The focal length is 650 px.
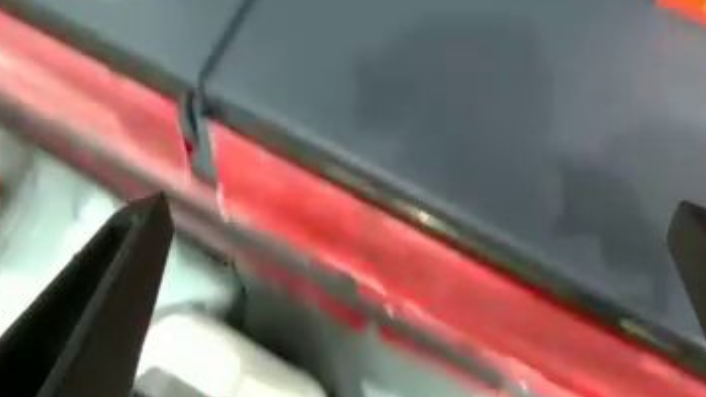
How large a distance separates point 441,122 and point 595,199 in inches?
2.42

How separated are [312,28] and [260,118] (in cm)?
4.0

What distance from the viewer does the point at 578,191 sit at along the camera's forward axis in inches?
8.90

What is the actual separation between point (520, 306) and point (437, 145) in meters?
0.07

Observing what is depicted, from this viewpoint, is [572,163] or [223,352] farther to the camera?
[223,352]

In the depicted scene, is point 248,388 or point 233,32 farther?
point 248,388

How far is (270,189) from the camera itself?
0.841ft

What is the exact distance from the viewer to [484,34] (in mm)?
243

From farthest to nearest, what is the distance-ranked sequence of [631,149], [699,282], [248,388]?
[248,388], [631,149], [699,282]

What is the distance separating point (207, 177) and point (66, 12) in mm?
83

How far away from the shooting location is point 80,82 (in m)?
0.28

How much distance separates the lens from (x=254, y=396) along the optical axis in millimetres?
951

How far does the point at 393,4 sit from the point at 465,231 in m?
0.09

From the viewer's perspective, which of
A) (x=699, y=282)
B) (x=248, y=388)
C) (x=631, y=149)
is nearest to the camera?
(x=699, y=282)

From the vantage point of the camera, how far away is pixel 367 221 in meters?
0.24

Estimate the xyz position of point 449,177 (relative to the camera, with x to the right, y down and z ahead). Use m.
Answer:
(0.035, -0.007, 0.231)

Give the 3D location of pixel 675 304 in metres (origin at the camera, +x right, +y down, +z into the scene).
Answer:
(0.108, 0.036, 0.211)

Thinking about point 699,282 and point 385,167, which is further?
point 385,167

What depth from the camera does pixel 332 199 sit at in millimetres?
242

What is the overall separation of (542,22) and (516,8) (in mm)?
11

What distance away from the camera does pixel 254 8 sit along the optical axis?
0.26 meters

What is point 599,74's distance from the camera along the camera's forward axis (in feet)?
0.77

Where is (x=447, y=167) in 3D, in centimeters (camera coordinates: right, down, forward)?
(3.4, -1.1, 23.2)
